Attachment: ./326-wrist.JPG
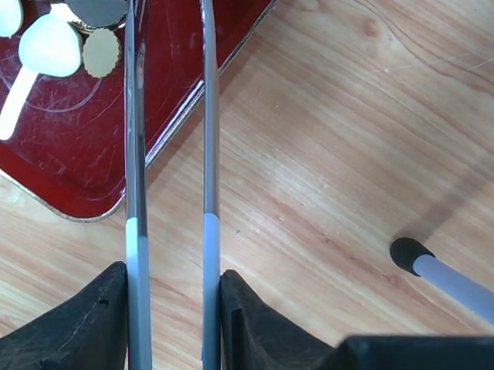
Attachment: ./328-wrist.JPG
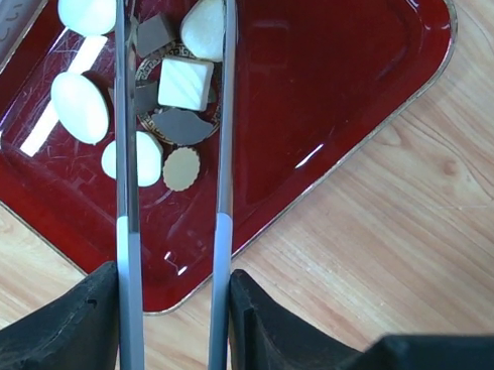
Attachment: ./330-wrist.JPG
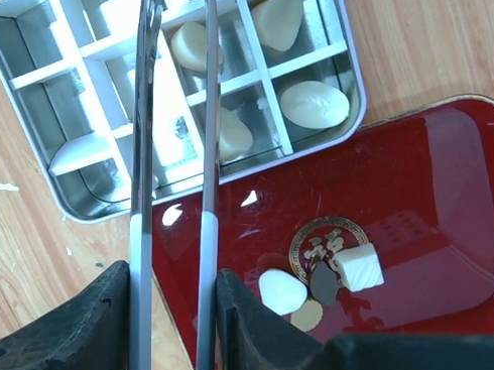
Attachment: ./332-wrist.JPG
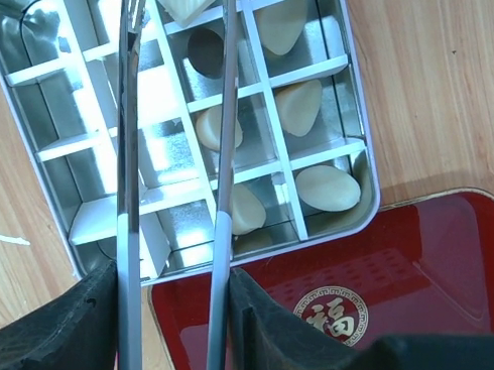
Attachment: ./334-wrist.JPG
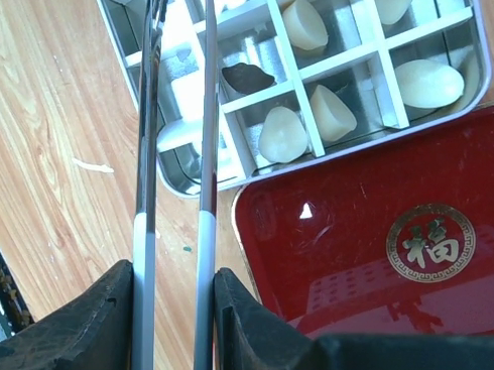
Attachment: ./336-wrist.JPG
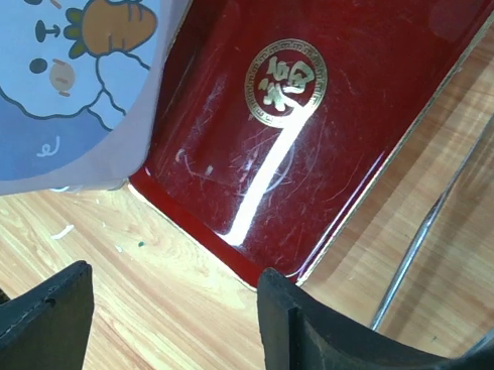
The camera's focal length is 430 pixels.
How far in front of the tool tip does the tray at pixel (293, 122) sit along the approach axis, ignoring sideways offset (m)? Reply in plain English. The forward offset of the tray at pixel (293, 122) from the gripper's fingertips along the gripper's axis is 0.145 m.
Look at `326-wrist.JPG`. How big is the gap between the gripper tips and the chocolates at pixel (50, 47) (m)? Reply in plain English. The chocolates at pixel (50, 47) sit 0.155 m from the gripper's fingertips.
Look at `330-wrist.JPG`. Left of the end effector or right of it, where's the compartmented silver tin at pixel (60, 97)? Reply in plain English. Measured against the claw, the compartmented silver tin at pixel (60, 97) lies left.
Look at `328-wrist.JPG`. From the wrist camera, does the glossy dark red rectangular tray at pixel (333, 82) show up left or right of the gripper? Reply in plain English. Measured against the claw, the glossy dark red rectangular tray at pixel (333, 82) lies right.
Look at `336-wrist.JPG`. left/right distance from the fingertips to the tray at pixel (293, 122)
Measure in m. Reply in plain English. The horizontal offset in the image from the tool tip to the tray at pixel (293, 122) is 0.071 m right.
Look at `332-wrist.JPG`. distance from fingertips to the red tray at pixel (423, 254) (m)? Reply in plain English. The straight-line distance between the gripper tips and the red tray at pixel (423, 254) is 0.226 m.
